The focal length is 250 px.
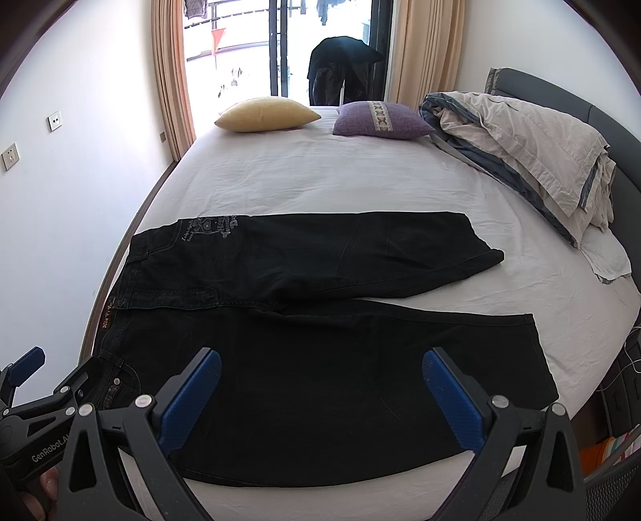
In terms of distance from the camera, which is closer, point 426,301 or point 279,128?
point 426,301

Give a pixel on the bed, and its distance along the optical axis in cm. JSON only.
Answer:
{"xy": [321, 180], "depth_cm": 62.8}

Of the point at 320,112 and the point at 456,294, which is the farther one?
the point at 320,112

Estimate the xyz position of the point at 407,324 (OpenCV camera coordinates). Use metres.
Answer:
(0.124, 0.069, 0.330)

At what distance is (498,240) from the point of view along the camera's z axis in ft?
1.737

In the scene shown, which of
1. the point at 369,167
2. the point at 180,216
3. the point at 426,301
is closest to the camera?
the point at 426,301

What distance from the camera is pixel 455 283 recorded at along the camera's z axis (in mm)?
416

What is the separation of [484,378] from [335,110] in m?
1.550

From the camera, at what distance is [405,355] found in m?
0.302

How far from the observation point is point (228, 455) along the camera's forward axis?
206 mm

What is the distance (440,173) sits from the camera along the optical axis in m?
0.744

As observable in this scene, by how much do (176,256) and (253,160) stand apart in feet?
1.576

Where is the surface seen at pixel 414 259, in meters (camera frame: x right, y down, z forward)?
(0.165, -0.030, 0.410)

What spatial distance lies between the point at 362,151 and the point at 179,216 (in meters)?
0.650

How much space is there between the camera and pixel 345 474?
0.668 feet

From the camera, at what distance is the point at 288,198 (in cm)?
55.7

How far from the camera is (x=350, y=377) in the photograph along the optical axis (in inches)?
11.03

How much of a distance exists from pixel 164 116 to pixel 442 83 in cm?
272.6
